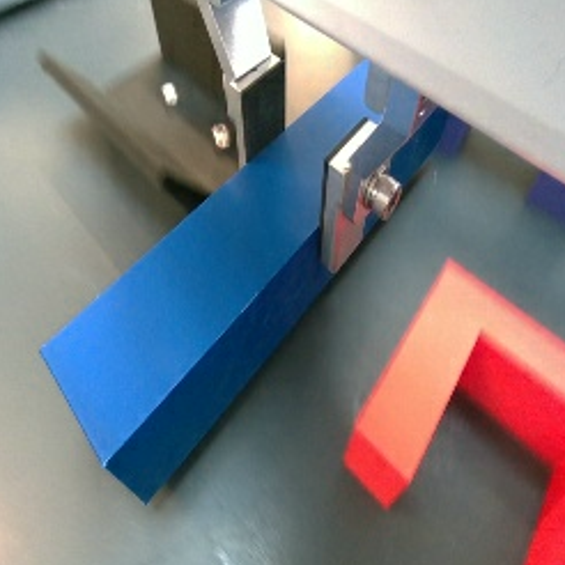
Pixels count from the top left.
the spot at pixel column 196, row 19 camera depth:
214 mm.
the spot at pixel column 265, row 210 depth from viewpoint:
145 mm.
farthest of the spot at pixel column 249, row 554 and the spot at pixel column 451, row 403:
The spot at pixel column 451, row 403.
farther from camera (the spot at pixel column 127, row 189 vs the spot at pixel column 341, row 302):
The spot at pixel column 127, row 189.
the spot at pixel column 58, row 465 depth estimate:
138 mm.
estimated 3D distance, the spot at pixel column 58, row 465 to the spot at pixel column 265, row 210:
111 mm.
